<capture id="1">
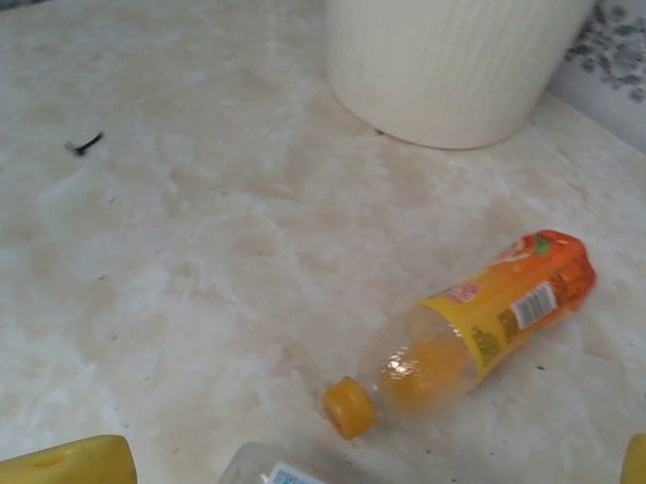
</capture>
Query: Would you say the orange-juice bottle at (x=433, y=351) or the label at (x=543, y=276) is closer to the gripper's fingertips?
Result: the orange-juice bottle
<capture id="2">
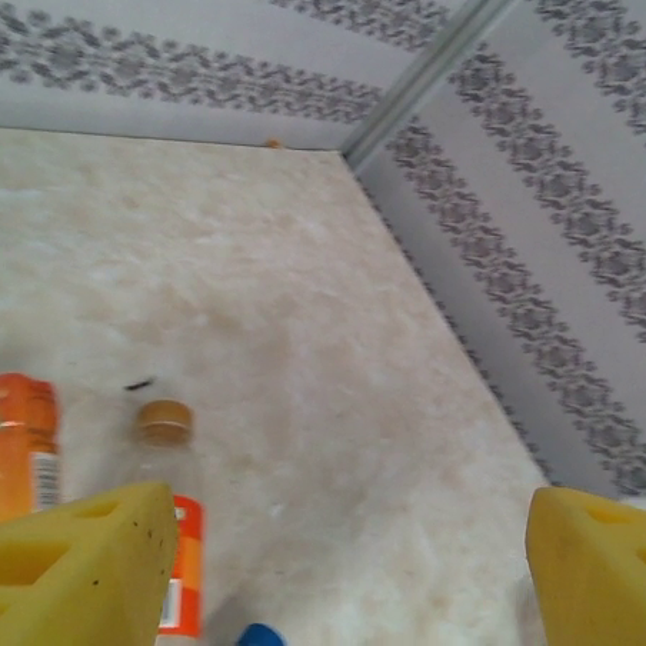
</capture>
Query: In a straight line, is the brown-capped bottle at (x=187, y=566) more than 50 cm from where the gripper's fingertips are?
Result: no
